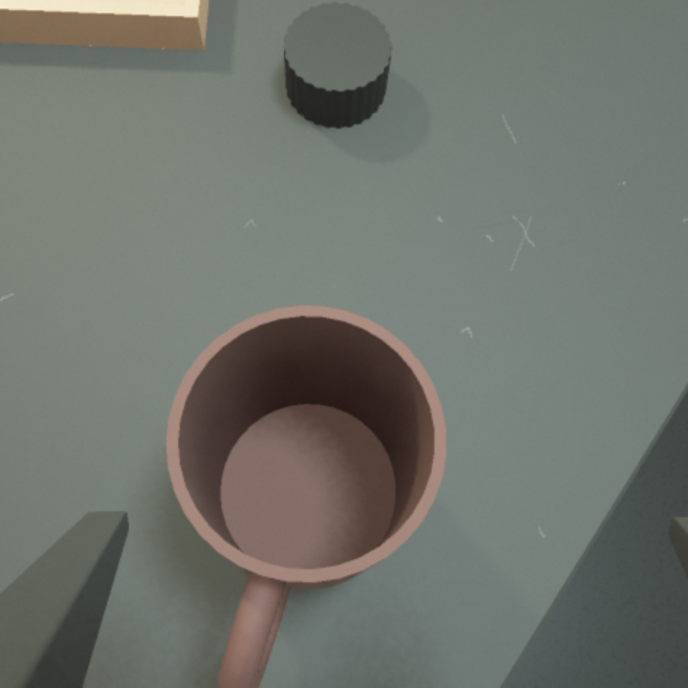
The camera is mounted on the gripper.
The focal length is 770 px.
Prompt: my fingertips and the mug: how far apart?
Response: 169 millimeters, roughly.

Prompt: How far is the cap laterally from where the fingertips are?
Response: 12 millimeters to the left to line up with the cap.

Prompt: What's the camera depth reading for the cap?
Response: It's 324 millimeters away.

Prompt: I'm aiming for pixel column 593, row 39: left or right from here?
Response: For pixel column 593, row 39, it's right.

